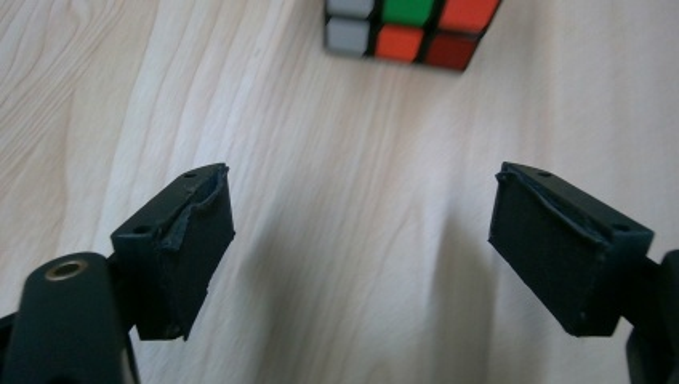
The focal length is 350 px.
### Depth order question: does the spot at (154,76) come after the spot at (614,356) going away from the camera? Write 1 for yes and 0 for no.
1

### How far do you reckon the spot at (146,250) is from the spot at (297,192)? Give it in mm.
61

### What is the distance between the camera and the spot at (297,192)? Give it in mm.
117

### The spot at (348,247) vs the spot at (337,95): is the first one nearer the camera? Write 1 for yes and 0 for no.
1

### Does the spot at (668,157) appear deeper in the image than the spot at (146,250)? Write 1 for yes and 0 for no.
1

